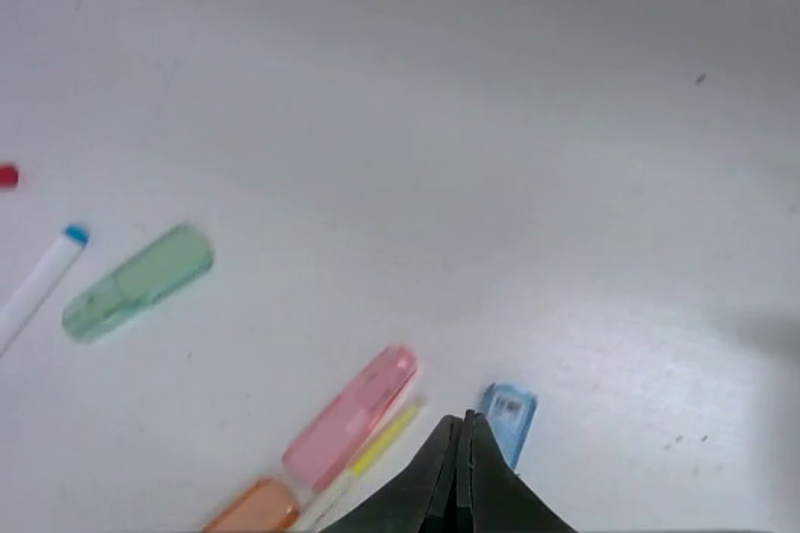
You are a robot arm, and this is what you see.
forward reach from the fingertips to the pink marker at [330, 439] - 3.1 in.
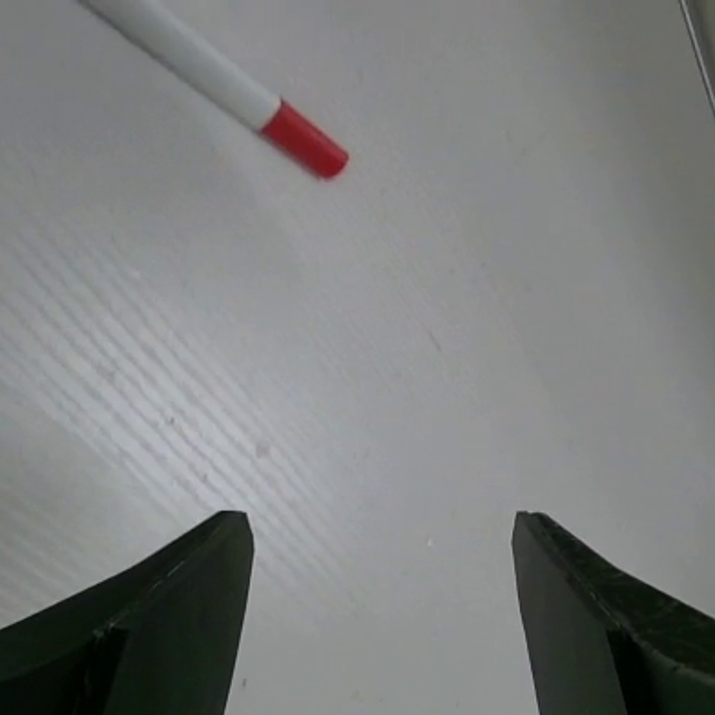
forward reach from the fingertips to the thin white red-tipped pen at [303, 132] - 5.5 in.
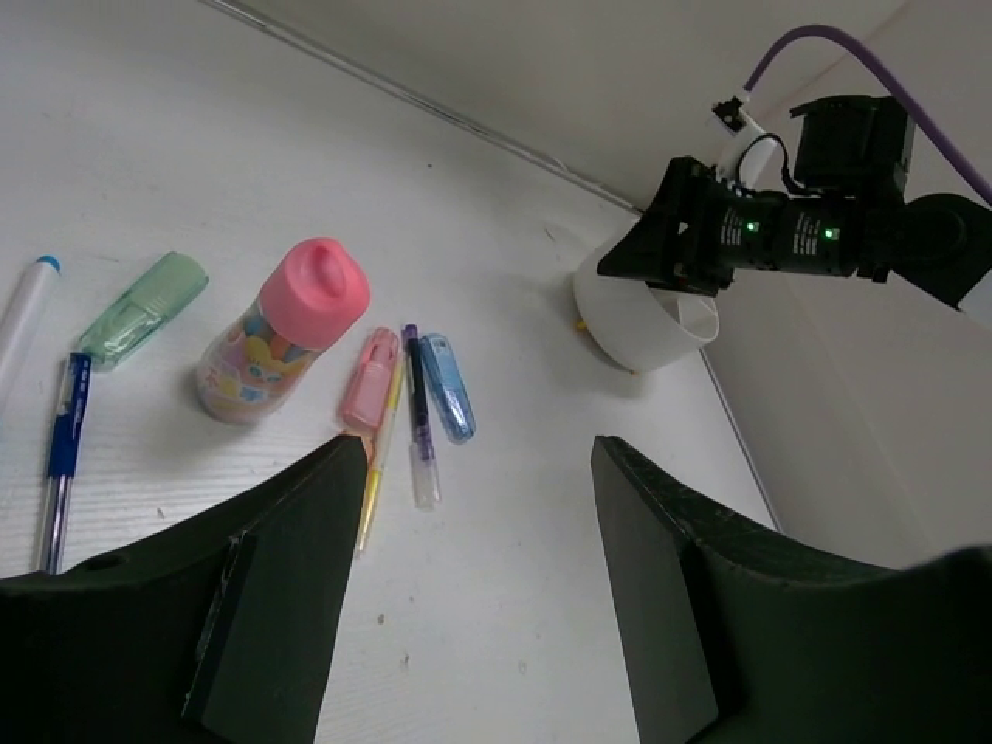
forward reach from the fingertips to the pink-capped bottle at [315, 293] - 4.4 in.
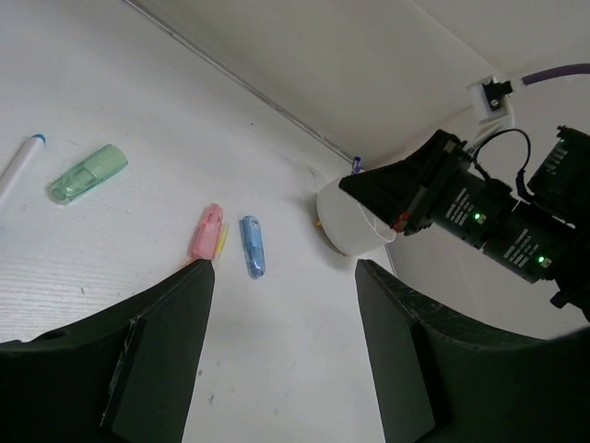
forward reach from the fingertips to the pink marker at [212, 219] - 7.8 in.
